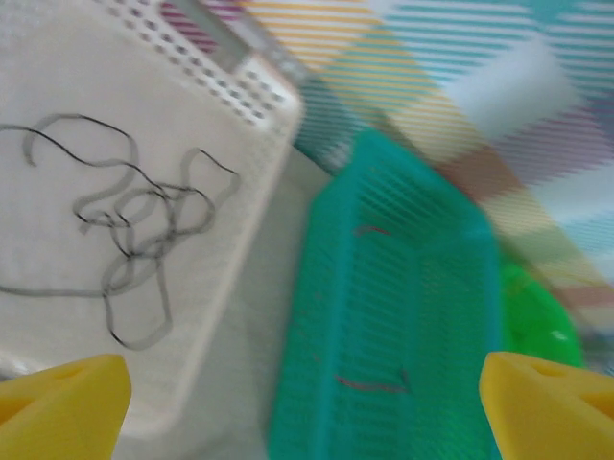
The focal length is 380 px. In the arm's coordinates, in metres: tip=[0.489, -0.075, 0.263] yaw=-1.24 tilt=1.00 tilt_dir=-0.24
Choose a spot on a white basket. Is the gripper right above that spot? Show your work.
White basket: pixel (103, 59)
Going straight down, the gripper lands at: (87, 366)
Gap right in the picture ≈ -0.031 m (as if seen from straight overhead; perspective puts the point's pixel right of the landing spot)
Gap up in the picture ≈ 0.249 m
Picture right, in the arm's axes = (cos(yaw), sin(yaw)) = (cos(-1.24), sin(-1.24)) = (0.325, -0.946)
Picture up, in the arm's axes = (-sin(yaw), cos(yaw)) = (0.946, 0.325)
Move = gap right · picture right + gap up · picture up = -0.031 · (0.325, -0.946) + 0.249 · (0.946, 0.325) = (0.225, 0.110) m
New position = tip + move = (0.489, -0.075) + (0.225, 0.110) = (0.714, 0.035) m
Distance to move = √(0.225² + 0.110²) = 0.250 m
Lined up (within 0.02 m)? 0.250 ≥ 0.02, so no
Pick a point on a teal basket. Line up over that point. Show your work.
Teal basket: pixel (395, 326)
Going straight down, the gripper lands at: (87, 366)
Gap right in the picture ≈ 0.343 m
Gap up in the picture ≈ 0.045 m
Picture right, in the arm's axes = (cos(yaw), sin(yaw)) = (cos(-1.24), sin(-1.24)) = (0.325, -0.946)
Picture up, in the arm's axes = (-sin(yaw), cos(yaw)) = (0.946, 0.325)
Move = gap right · picture right + gap up · picture up = 0.343 · (0.325, -0.946) + 0.045 · (0.946, 0.325) = (0.154, -0.310) m
New position = tip + move = (0.489, -0.075) + (0.154, -0.310) = (0.643, -0.385) m
Distance to move = √(0.154² + (-0.310)²) = 0.346 m
Lined up to begin with (within 0.02 m)? 0.346 ≥ 0.02, so no
